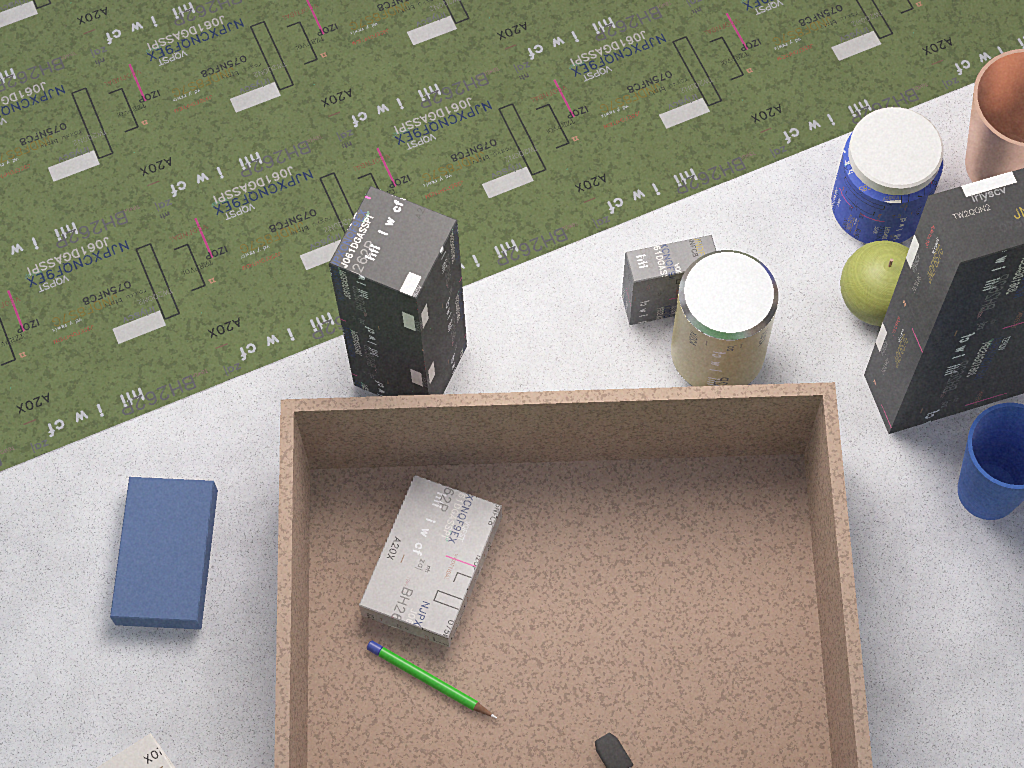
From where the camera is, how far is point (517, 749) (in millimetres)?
1513

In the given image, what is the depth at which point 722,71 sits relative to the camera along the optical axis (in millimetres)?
2538

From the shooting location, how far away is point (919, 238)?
1.40 meters

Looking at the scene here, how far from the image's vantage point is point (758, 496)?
158.8 centimetres

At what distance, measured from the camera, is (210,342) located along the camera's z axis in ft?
7.88

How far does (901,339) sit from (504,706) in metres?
0.40

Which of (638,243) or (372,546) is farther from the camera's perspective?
(638,243)

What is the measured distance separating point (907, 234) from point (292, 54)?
110.8 centimetres

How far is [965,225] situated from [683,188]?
1137 mm

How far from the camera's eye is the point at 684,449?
5.200ft

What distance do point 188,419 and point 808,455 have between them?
481 millimetres

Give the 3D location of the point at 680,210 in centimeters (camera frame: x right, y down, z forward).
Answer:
(13.7, -14.1, 168.9)

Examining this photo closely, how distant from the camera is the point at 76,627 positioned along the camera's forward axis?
5.107ft

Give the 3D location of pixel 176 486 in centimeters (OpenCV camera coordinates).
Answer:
(-25.5, 7.8, 157.6)

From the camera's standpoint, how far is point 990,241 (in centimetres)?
134.4

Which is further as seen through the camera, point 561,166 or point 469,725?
point 561,166

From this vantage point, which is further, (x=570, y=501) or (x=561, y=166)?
(x=561, y=166)
